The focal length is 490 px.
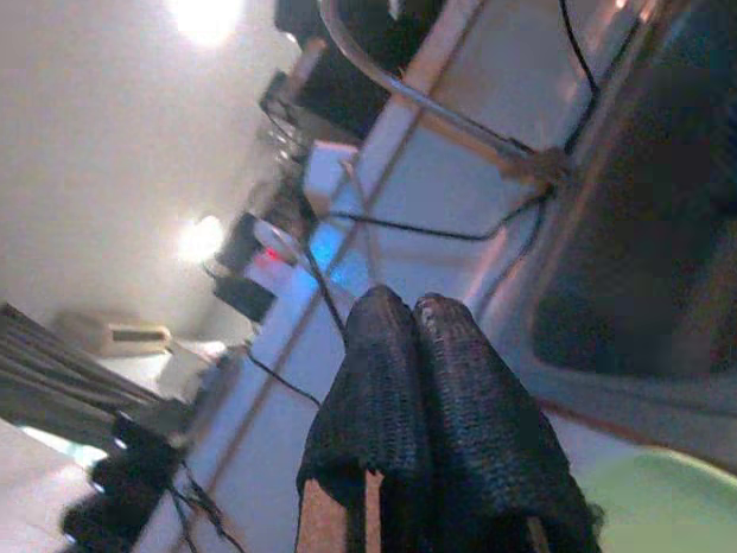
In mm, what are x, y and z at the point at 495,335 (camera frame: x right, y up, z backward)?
(141, -66, -537)

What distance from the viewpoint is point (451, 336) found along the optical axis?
0.08 m

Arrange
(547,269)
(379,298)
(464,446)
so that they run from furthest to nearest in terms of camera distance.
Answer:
(547,269) → (379,298) → (464,446)

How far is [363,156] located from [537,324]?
0.29m

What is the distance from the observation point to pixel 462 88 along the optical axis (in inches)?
24.67

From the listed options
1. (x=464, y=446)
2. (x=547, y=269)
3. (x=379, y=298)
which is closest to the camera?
(x=464, y=446)

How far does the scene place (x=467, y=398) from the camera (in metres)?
0.07

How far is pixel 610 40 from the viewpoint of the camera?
633 mm

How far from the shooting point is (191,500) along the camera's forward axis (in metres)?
0.54

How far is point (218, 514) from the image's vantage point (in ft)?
1.82

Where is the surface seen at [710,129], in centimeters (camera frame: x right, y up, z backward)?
(37.0, 15.9, -52.1)

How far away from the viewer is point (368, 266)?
604 mm

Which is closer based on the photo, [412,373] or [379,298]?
[412,373]

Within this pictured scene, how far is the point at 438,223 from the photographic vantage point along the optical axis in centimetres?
59.6

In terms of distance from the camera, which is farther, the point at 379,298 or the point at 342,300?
the point at 342,300

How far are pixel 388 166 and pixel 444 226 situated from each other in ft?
0.33

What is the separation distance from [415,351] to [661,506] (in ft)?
0.62

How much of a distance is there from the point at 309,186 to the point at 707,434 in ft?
1.55

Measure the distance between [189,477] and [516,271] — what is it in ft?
1.47

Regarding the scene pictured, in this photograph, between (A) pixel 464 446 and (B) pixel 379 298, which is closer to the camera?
(A) pixel 464 446

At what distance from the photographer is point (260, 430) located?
569 mm

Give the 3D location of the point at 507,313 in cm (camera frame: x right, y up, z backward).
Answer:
(15.5, -4.2, -53.9)

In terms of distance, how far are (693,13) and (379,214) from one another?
403mm
